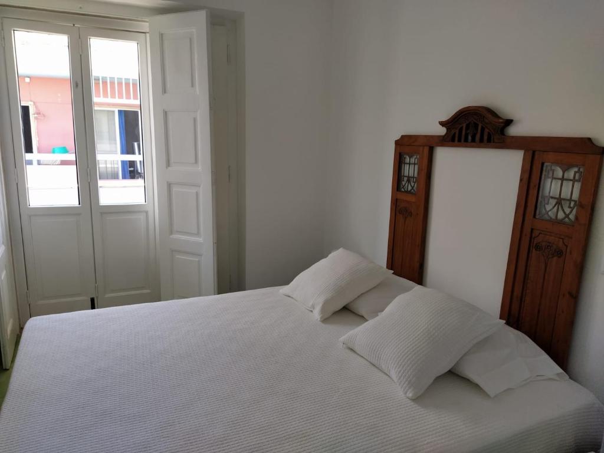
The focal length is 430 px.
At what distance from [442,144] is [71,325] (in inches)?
79.6

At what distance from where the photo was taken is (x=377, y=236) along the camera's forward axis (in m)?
2.85

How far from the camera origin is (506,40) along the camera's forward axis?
74.5 inches

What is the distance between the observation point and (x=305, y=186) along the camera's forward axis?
339 centimetres

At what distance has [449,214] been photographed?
2.25 metres

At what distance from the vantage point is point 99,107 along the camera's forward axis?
312 centimetres

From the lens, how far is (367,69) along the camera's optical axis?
2.84m

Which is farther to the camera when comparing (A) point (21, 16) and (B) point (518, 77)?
(A) point (21, 16)

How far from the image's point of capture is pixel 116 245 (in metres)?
3.31

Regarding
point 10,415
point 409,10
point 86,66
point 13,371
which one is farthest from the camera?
point 86,66

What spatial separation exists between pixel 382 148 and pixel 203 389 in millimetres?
1826

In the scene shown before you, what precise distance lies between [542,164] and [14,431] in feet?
6.96

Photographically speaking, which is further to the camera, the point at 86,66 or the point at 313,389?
the point at 86,66

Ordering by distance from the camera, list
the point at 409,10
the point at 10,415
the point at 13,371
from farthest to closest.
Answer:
the point at 409,10 > the point at 13,371 > the point at 10,415

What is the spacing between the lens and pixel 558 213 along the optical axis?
1.72m

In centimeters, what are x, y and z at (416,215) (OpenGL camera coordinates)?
(65, 6, -244)

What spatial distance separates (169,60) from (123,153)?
2.55 feet

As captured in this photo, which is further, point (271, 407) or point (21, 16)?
point (21, 16)

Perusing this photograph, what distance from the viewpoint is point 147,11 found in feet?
9.78

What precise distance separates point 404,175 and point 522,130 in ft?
2.56

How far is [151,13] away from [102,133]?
0.91 metres

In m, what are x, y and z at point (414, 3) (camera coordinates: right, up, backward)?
(0.63, 1.24, -2.41)

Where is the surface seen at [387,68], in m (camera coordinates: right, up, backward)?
(0.53, 0.97, -2.66)
